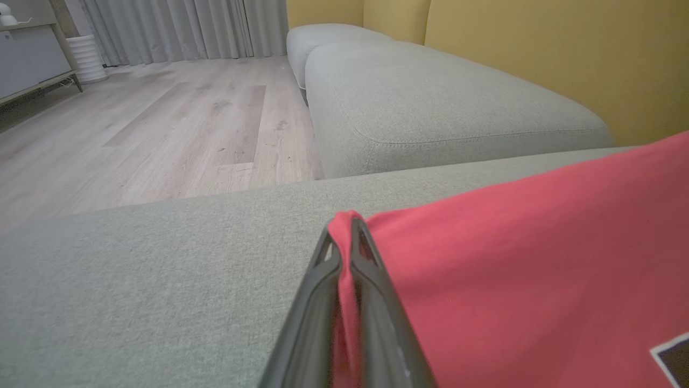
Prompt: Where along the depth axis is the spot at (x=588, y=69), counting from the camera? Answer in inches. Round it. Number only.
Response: 23

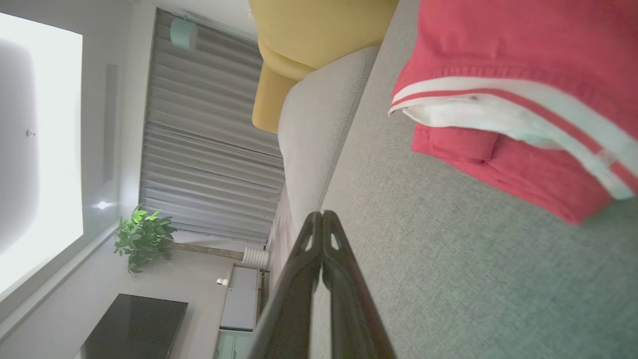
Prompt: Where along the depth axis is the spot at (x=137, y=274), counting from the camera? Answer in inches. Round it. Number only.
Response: 115

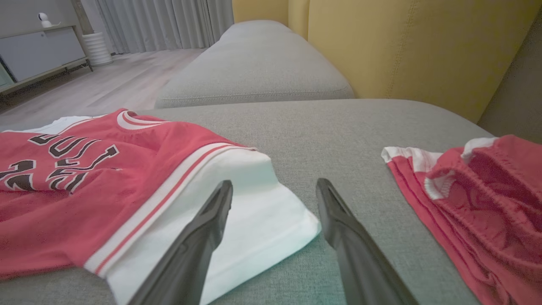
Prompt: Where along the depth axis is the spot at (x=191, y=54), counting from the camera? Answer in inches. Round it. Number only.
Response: 109

